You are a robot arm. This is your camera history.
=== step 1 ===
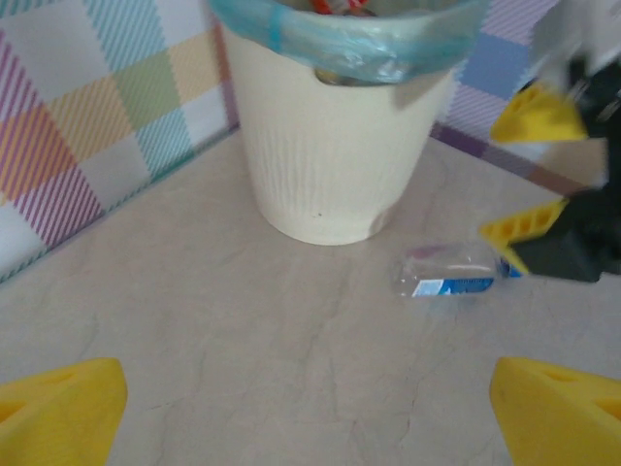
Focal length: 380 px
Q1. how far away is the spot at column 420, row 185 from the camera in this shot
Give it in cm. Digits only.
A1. 60.0

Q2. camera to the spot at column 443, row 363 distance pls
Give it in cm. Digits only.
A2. 41.9

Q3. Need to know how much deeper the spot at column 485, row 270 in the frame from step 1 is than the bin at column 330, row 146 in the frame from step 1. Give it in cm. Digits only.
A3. 7.7

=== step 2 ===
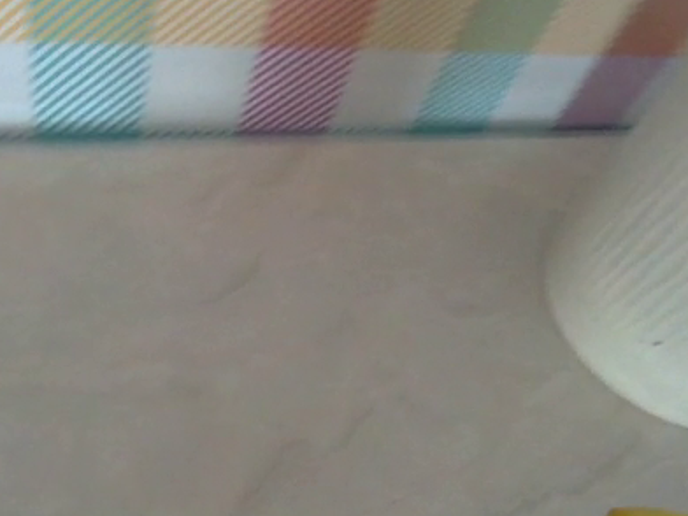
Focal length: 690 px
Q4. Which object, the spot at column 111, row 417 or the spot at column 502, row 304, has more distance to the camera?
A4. spot at column 502, row 304

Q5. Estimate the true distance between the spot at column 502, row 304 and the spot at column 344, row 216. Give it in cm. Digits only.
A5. 14.7

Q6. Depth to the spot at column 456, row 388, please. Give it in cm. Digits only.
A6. 51.4

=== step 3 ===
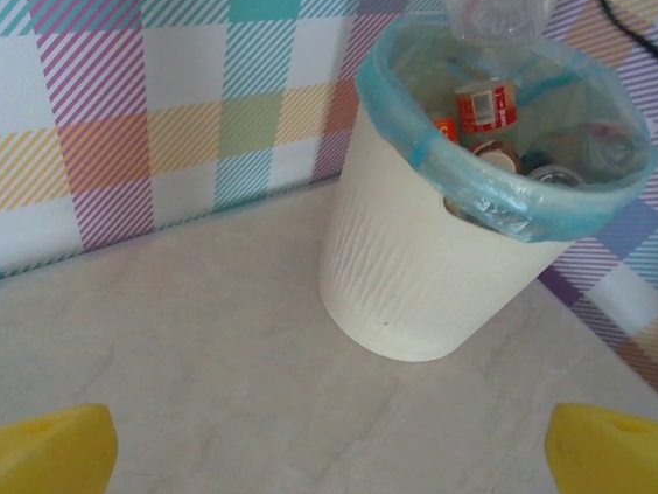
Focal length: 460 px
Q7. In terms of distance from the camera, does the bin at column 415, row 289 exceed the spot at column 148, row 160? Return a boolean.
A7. false

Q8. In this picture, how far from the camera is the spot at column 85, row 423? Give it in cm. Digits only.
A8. 8.2

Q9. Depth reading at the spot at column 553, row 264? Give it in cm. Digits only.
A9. 75.7

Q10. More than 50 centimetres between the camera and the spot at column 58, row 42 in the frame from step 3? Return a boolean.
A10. false

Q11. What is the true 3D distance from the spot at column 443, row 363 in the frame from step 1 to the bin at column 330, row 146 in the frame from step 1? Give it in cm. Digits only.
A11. 26.7

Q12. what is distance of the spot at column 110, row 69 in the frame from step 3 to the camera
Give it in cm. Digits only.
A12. 42.5

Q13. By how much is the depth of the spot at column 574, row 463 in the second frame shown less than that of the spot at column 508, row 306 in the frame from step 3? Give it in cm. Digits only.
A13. 14.9

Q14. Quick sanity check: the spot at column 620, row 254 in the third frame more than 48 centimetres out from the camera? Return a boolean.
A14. true

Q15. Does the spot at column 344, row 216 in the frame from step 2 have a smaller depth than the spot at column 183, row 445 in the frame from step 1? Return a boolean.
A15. false

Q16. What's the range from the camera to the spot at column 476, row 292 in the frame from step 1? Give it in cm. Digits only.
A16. 47.9

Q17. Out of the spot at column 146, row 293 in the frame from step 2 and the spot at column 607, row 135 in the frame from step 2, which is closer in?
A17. spot at column 146, row 293 in the frame from step 2

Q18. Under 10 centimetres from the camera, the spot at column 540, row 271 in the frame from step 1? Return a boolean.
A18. false

